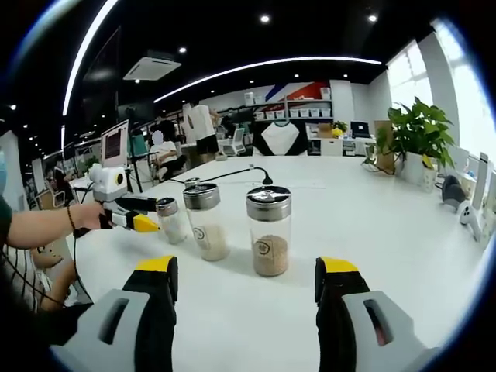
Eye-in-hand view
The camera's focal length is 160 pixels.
Sorting the short metal-lidded jar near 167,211 and the small seasoning bottle near 267,201 by pixel x in descending order, which comes first, the small seasoning bottle near 267,201 or the short metal-lidded jar?
=> the small seasoning bottle
Which side of the small seasoning bottle near 267,201, left or right from the camera's view, can a gripper come in from sideways with no risk of bumping the short metal-lidded jar?
=> right
If a portrait-mode effect kept the foreground crisp and blurred the background, which of the short metal-lidded jar or the small seasoning bottle near 267,201 would end up blurrier?
=> the short metal-lidded jar
Pulled directly away from the camera, would the small seasoning bottle near 267,201 lead the way ahead of the short metal-lidded jar?
=> no
